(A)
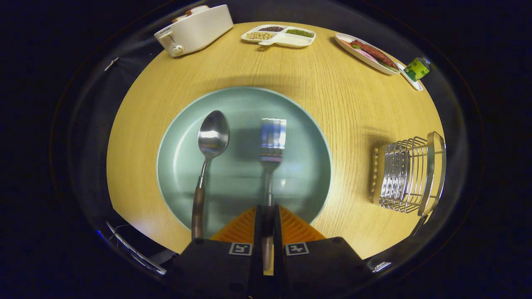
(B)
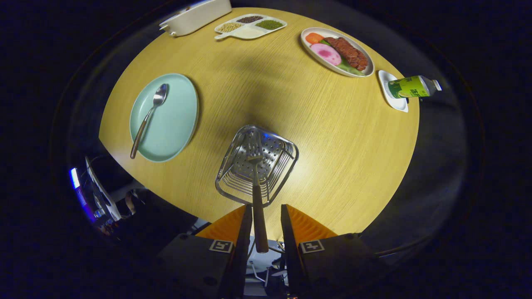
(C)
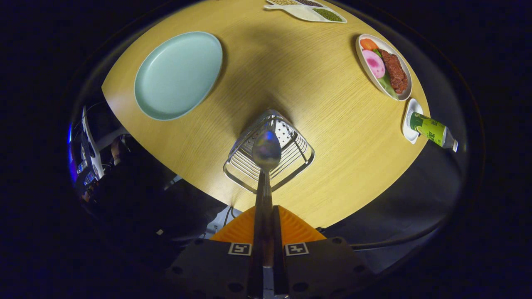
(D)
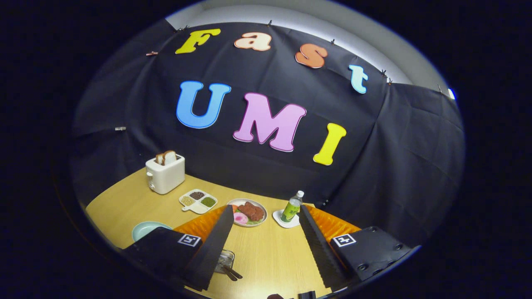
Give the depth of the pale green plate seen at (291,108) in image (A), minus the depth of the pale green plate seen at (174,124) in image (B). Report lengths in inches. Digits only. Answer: -3.4
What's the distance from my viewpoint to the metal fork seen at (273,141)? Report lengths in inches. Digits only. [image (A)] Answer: 5.9
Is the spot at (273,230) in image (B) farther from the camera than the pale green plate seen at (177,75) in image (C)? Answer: Yep
